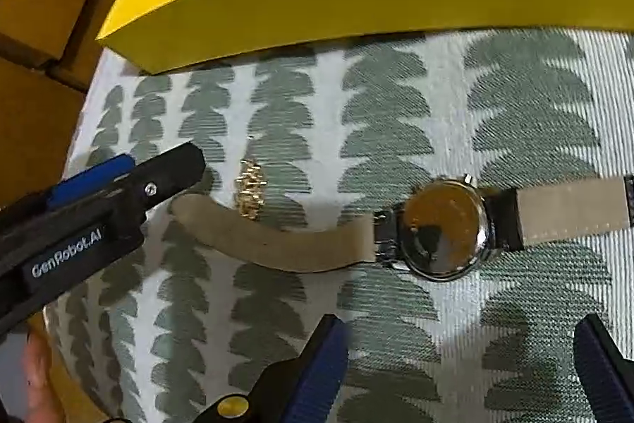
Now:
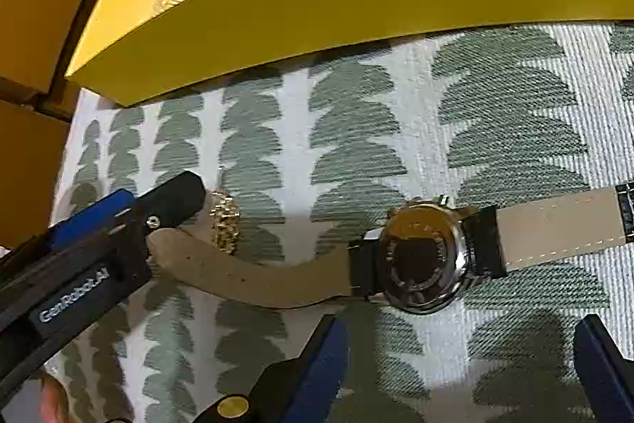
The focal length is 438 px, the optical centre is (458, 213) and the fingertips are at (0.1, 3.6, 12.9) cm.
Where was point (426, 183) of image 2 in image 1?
[452, 163]
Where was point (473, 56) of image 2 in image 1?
[502, 51]
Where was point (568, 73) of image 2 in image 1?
[587, 74]
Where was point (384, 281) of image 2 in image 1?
[407, 249]
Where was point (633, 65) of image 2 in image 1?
out of view
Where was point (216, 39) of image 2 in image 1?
[254, 17]
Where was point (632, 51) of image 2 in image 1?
out of view
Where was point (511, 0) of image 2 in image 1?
[541, 5]
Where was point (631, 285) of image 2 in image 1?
[632, 266]
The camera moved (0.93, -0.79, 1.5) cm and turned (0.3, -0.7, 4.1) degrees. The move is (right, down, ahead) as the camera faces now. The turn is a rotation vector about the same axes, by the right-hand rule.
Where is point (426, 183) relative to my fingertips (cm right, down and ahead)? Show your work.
Match in image 1: (452, 163)
Lens distortion: small
With the camera's turn undone = (452, 163) rotated by (-0.3, 0.7, -4.1) degrees = (454, 166)
Disparity in x = 454 - 426 = 28 px
Pixels from centre = 454 - 458 = -4 px
Depth = (focal length * move right - pixels from centre * move ahead) / disparity = (438 * 0.93 - (-4) * 1.5) / 28 = (407.34 - (-6)) / 28 = 413.34 / 28 = 14.8 cm
Right of the camera = (x - centre x) * depth / focal length = (426 - 458) * 14.8 / 438 = -1.1 cm
Down from the camera = (y - centre y) * depth / focal length = (183 - 213) * 14.8 / 438 = -1.0 cm
Offset = (right, down, depth) - fingertips = (-1.1, -1.0, 14.8) - (0.1, 3.6, 12.9) = (-1.2, -4.6, 1.9) cm
Between the fingers? no
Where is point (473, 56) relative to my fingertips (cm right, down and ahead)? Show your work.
Match in image 1: (502, 51)
Lens distortion: small
With the camera's turn undone = (502, 51) rotated by (-0.3, 0.7, -4.1) degrees = (496, 50)
Disparity in x = 496 - 473 = 23 px
Pixels from centre = 496 - 458 = 38 px
Depth = (focal length * move right - pixels from centre * move ahead) / disparity = (438 * 0.93 - 38 * 1.5) / 23 = (407.34 - 57) / 23 = 350.34 / 23 = 15.2 cm
Right of the camera: about 0.5 cm
Down from the camera: about -5.7 cm
Offset = (right, down, depth) - fingertips = (0.5, -5.7, 15.2) - (0.1, 3.6, 12.9) = (0.4, -9.3, 2.3) cm
Between the fingers? no
